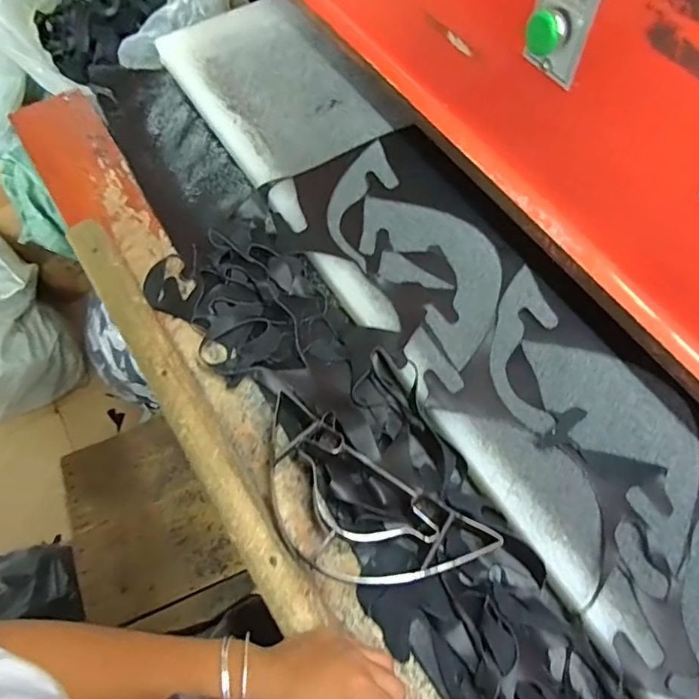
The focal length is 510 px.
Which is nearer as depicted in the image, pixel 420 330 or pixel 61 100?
pixel 420 330

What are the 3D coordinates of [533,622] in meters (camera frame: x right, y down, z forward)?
(0.174, 0.258, 0.460)

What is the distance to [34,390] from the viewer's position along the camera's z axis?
5.346ft

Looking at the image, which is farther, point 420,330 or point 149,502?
point 149,502

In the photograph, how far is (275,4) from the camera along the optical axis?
0.871 meters

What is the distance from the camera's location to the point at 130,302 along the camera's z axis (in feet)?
1.959

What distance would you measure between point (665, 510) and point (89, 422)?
161.8 centimetres

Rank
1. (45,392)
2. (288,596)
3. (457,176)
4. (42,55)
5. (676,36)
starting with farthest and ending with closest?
(45,392) → (42,55) → (457,176) → (288,596) → (676,36)

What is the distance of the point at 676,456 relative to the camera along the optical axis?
49.1 centimetres

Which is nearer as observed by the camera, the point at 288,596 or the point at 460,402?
the point at 288,596

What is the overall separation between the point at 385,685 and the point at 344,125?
2.229 feet

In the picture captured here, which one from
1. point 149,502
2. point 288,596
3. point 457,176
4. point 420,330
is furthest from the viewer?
point 149,502

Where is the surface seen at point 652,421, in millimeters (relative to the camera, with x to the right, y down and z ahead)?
(316, 75, 513)

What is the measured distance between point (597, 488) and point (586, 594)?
0.102m

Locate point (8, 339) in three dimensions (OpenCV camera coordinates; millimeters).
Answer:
(-965, -25, 1527)

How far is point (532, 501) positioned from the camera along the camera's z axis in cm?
48.1

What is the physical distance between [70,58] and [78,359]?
95.0 cm

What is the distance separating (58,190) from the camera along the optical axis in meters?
0.723

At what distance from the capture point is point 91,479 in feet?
4.681

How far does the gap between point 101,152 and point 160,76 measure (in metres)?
0.186

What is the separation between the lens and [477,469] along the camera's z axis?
502 millimetres

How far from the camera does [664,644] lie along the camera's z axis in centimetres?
41.5

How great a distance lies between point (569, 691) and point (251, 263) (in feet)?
1.856
